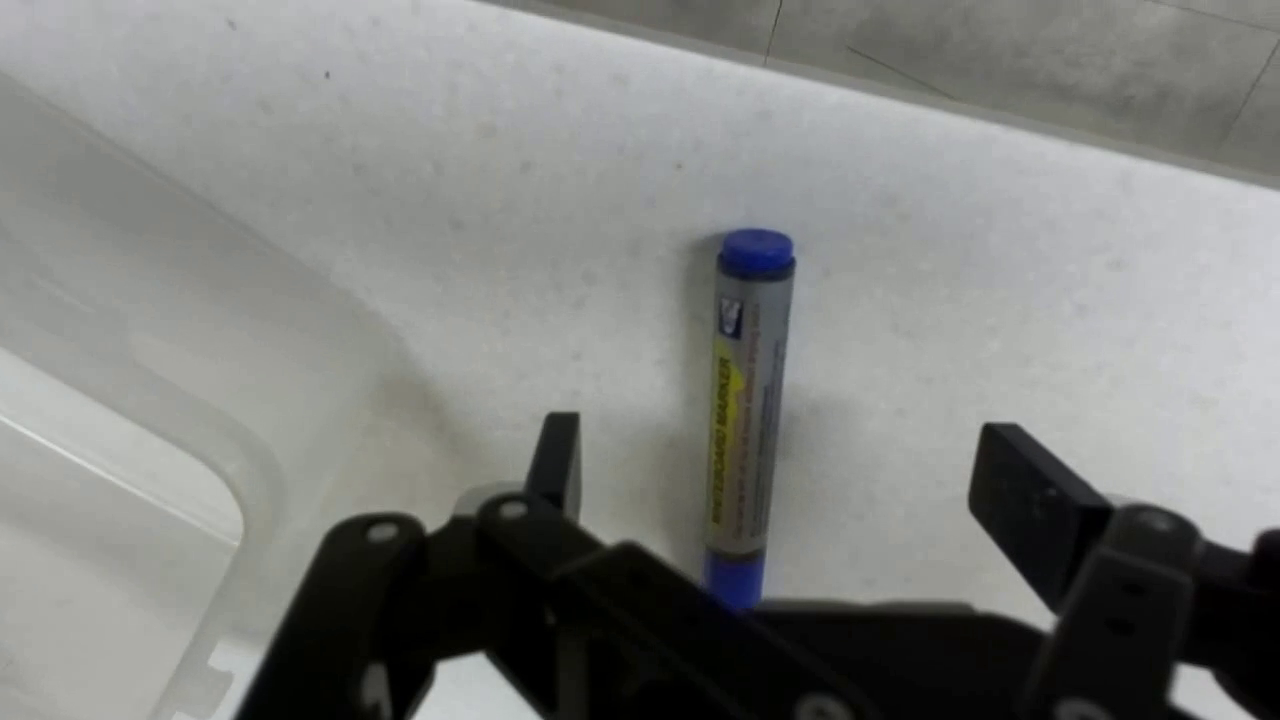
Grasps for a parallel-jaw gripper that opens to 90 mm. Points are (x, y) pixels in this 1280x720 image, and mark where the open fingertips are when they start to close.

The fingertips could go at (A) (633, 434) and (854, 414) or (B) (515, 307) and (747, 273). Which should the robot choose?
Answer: A

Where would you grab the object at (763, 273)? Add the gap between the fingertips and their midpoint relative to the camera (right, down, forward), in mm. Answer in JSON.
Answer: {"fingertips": [[669, 420], [815, 427]], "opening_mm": 41, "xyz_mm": [28, 17, 205]}

